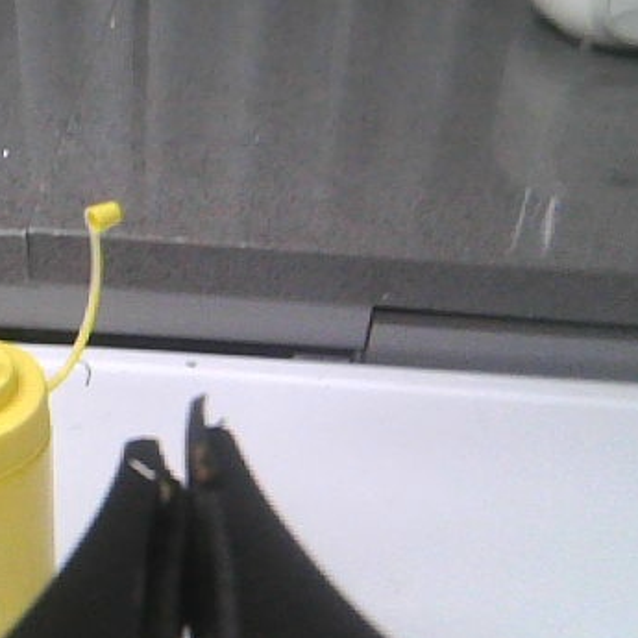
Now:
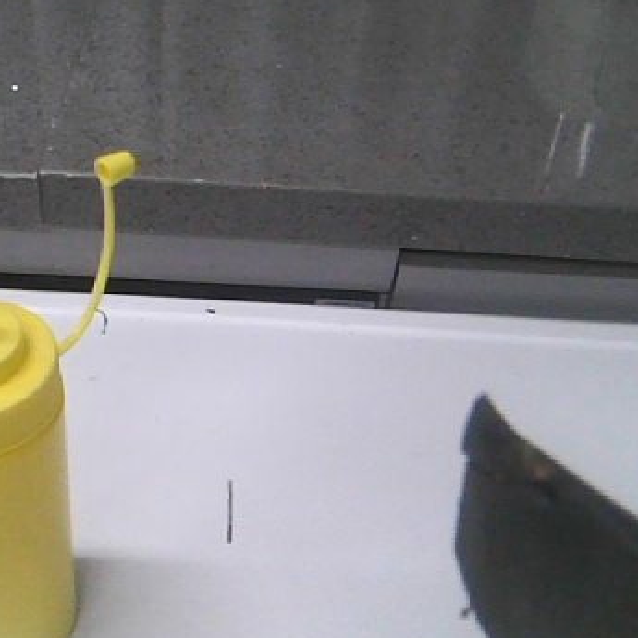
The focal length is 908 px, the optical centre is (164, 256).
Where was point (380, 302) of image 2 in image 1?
[354, 358]
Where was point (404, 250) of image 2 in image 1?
[375, 309]
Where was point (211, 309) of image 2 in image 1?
[192, 363]
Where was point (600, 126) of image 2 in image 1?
[561, 199]
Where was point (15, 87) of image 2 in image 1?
[6, 153]
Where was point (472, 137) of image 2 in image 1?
[439, 205]
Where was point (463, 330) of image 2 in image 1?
[433, 388]
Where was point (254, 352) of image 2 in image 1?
[232, 406]
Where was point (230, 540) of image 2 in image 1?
hidden
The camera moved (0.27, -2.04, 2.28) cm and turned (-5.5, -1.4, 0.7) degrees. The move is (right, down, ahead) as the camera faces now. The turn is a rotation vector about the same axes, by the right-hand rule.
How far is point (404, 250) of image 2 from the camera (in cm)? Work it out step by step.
Same point in image 1: (375, 309)
Lens distortion: small
Without the rotation = (375, 309) rotated by (5.5, 1.4, -0.7) degrees = (398, 219)
Shift in y = 219 − 250 = -31 px
Pixels from centre = 219 − 256 = -37 px
Depth = (focal length × move down − pixels from centre × move ahead) / shift = (908 × (-2.04) − (-37) × 2.28) / (-31) = (-1852.32 − (-84.36)) / (-31) = -1767.96 / (-31) = 57.0 cm
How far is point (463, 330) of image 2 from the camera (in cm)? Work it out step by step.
Same point in image 1: (433, 388)
Lens distortion: small
Without the rotation = (433, 388) rotated by (5.5, 1.4, -0.7) degrees = (456, 297)
Shift in y = 297 − 330 = -33 px
Pixels from centre = 297 − 256 = 41 px
Depth = (focal length × move down − pixels from centre × move ahead) / shift = (908 × (-2.04) − 41 × 2.28) / (-33) = (-1852.32 − 93.48) / (-33) = -1945.8 / (-33) = 59.0 cm
